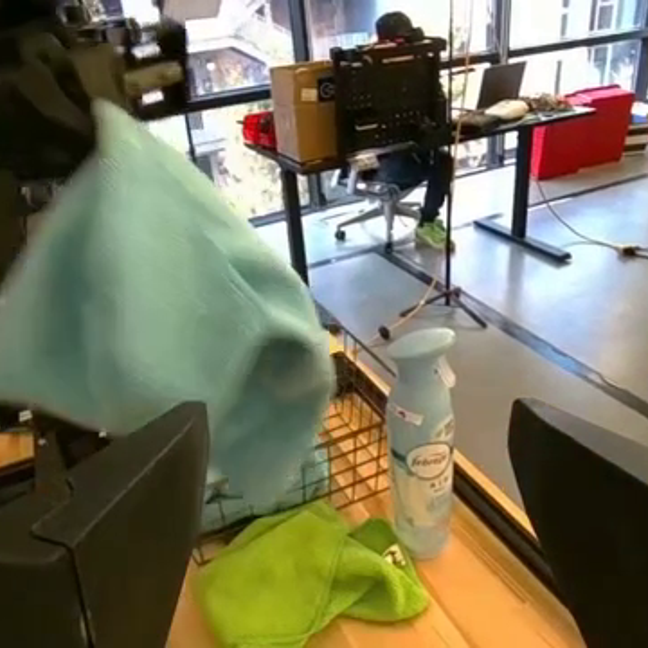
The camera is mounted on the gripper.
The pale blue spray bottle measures 5.8 centimetres across.
